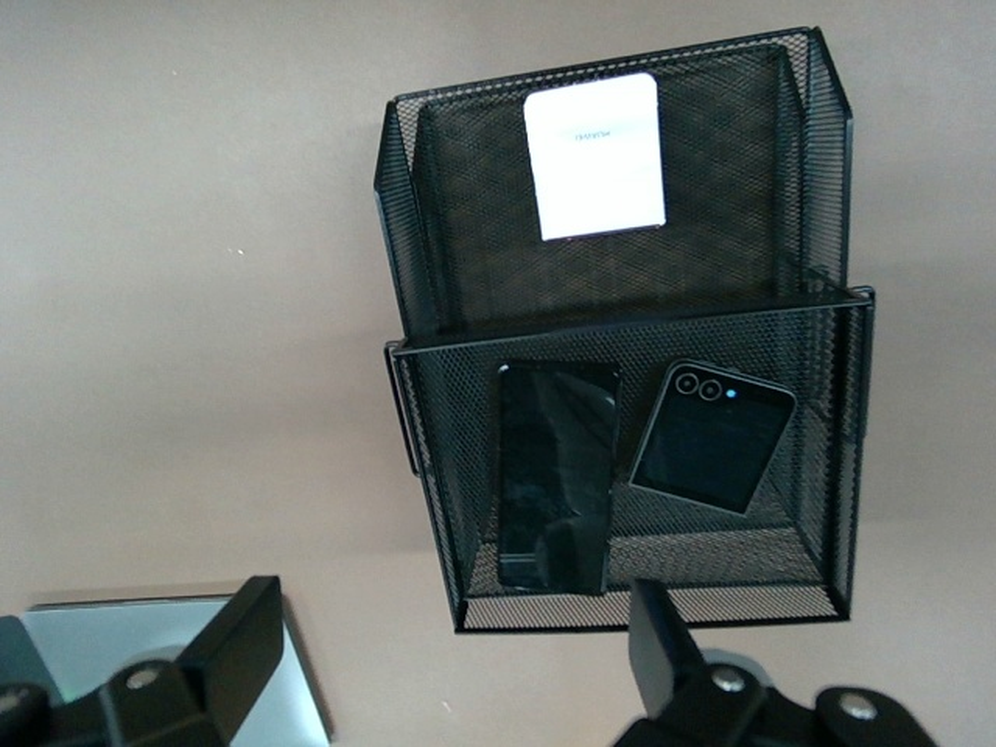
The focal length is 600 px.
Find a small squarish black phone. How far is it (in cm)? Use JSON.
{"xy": [711, 439], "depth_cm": 33.6}
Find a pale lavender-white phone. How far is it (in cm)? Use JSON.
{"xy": [595, 154], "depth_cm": 34.5}
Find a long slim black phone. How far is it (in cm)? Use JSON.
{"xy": [554, 475], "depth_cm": 36.6}
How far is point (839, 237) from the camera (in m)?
0.311
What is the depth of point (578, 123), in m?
0.340
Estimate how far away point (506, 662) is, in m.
0.597
